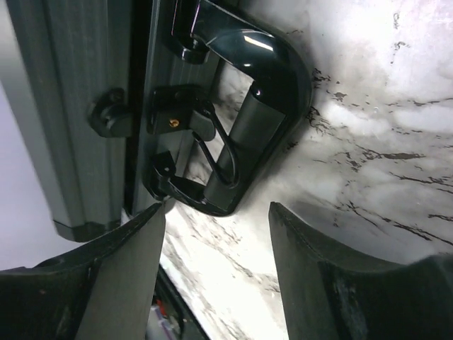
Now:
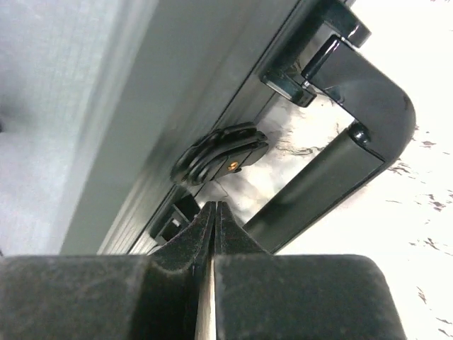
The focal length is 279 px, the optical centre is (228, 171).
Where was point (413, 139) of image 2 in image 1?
[326, 91]
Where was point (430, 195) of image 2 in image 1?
[347, 154]
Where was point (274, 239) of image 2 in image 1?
[225, 193]
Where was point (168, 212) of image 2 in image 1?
[149, 165]
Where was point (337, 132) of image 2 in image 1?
hidden
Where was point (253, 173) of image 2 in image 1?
hidden
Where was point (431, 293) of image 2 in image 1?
hidden
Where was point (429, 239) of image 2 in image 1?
[351, 203]
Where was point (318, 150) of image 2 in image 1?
hidden
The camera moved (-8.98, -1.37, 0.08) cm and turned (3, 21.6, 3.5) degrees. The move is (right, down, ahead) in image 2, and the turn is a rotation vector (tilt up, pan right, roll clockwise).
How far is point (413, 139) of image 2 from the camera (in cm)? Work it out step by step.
Match in image 1: (326, 91)
Lens distortion: small
Without the rotation = (326, 91) rotated by (-3, -21.6, -3.5) degrees = (212, 108)
Shift in x = 212 - 413 = -201 px
Pixels from centre = 212 - 228 = -16 px
Depth = (focal length * move right - pixels from centre * move ahead) / shift = (279 * (-8.98) - (-16) * 0.08) / (-201) = (-2505.42 - (-1.28)) / (-201) = -2504.14 / (-201) = 12.5 cm
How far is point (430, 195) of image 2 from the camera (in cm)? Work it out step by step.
Match in image 1: (347, 154)
Lens distortion: small
Without the rotation = (347, 154) rotated by (-3, -21.6, -3.5) degrees = (235, 166)
Shift in x = 235 - 430 = -195 px
Pixels from centre = 235 - 228 = 7 px
Depth = (focal length * move right - pixels from centre * move ahead) / shift = (279 * (-8.98) - 7 * 0.08) / (-195) = (-2505.42 - 0.56) / (-195) = -2505.98 / (-195) = 12.9 cm
